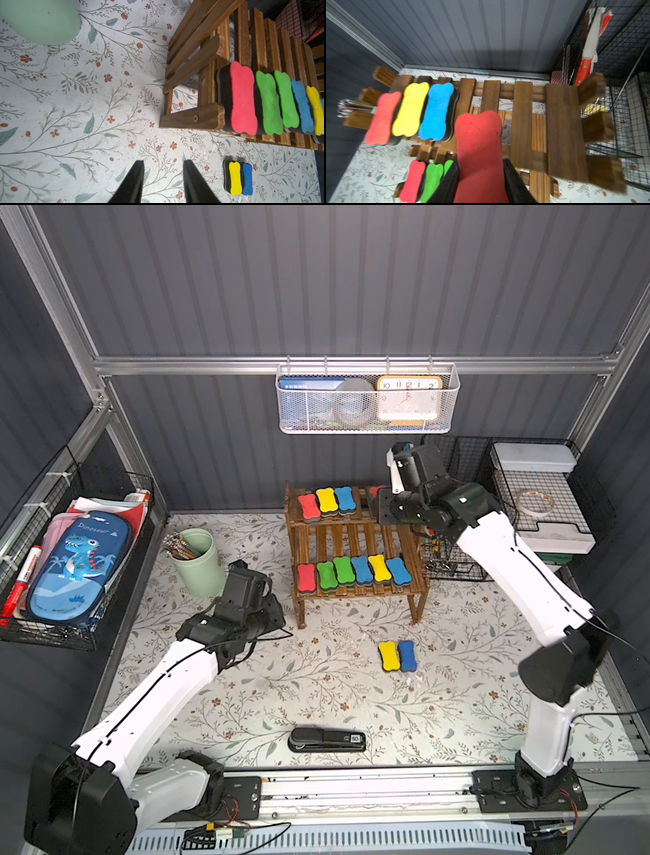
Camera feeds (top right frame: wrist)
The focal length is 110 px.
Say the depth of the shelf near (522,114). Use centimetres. About 14.1 centimetres.
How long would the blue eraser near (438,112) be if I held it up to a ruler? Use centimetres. About 6.7 centimetres.
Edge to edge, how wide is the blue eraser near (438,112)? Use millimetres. About 36 millimetres.
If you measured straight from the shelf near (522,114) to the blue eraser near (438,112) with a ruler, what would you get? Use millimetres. About 104 millimetres.
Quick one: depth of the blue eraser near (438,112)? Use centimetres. About 14.0 centimetres.
